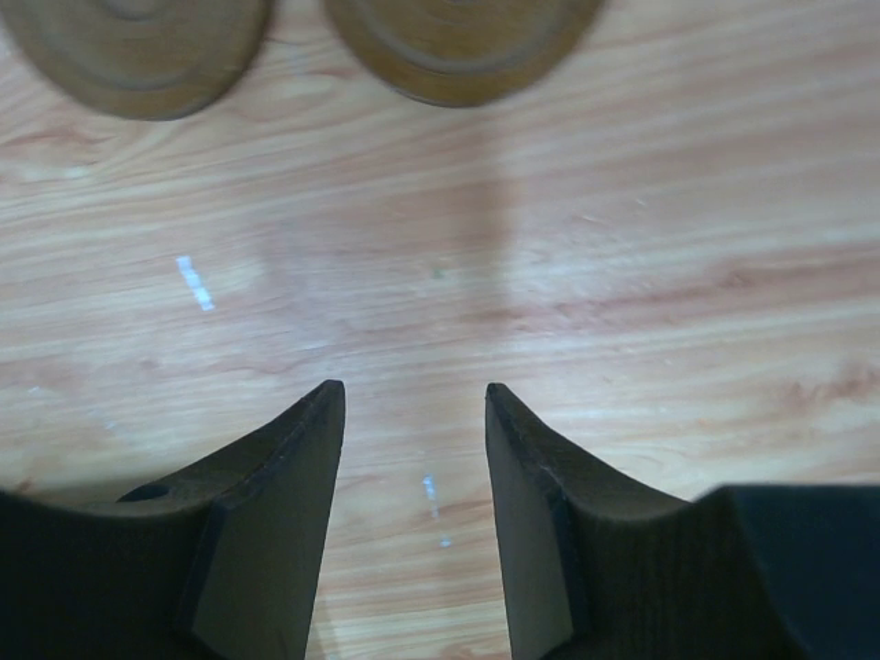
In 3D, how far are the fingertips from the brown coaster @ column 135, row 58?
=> 17.1 cm.
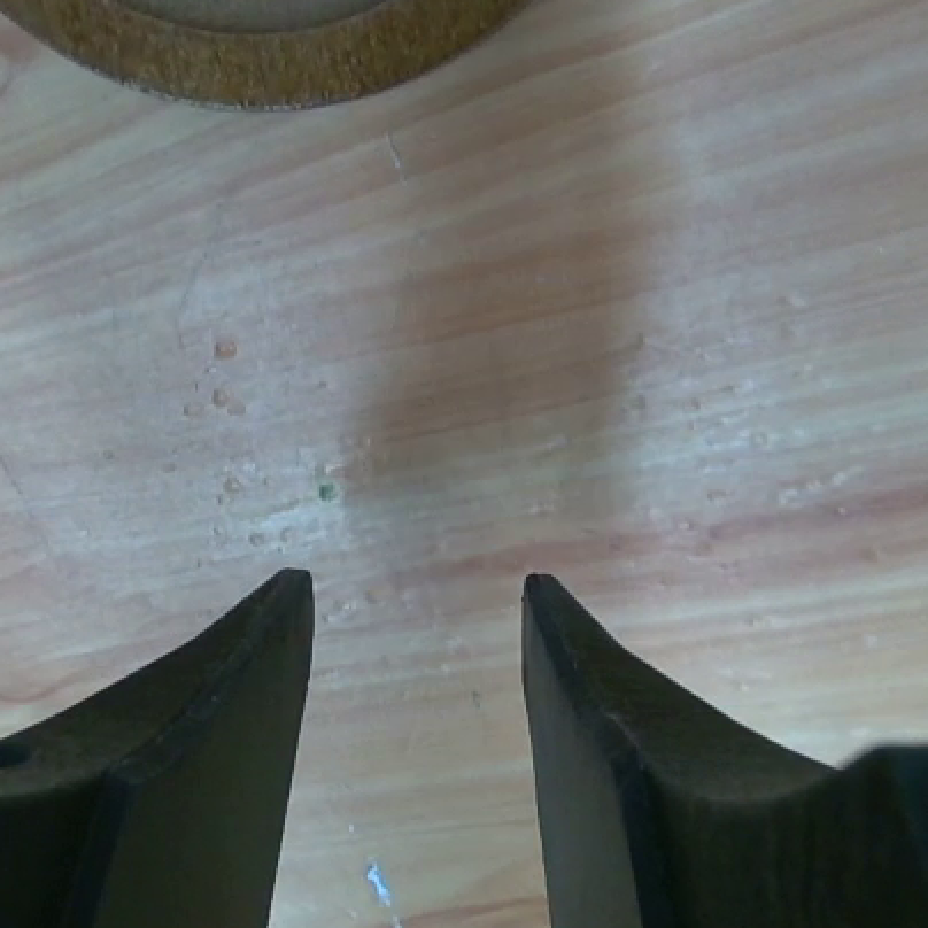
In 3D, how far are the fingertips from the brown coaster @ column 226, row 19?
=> 9.0 cm.
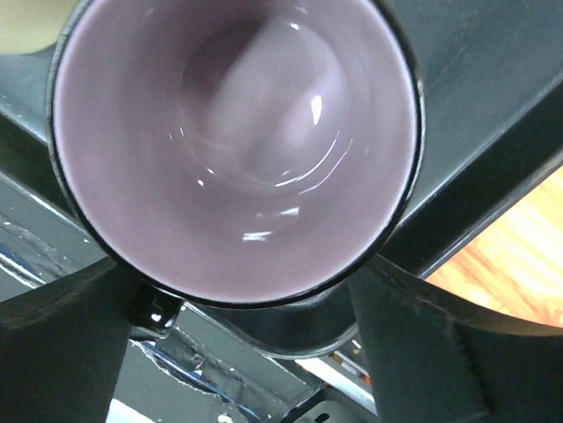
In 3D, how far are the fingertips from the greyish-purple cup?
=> 5.5 cm.
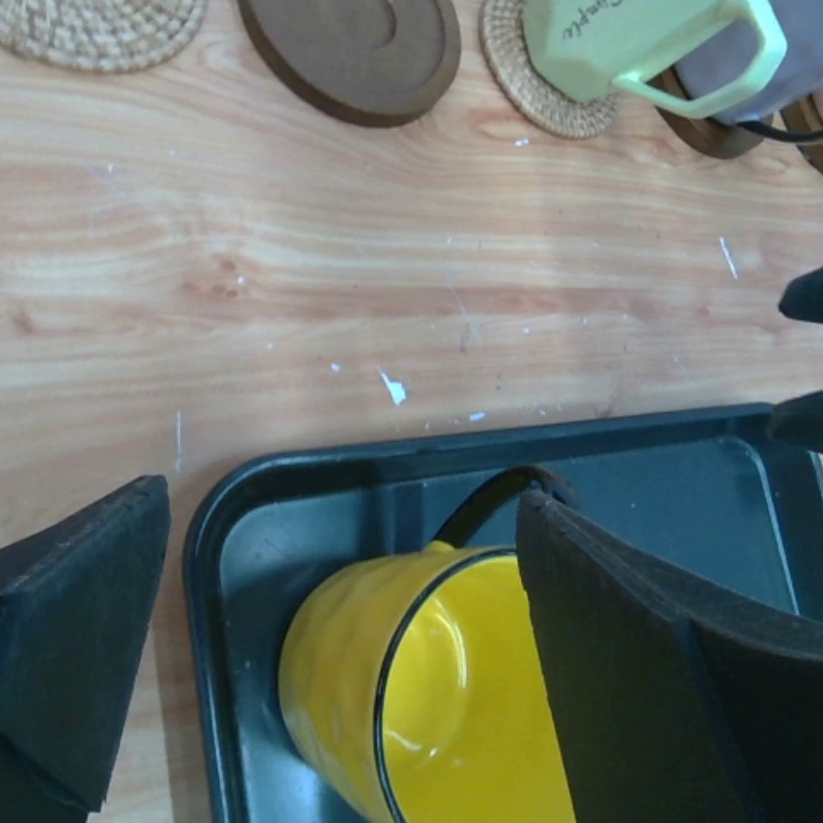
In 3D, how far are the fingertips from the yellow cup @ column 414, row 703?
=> 13.8 cm.
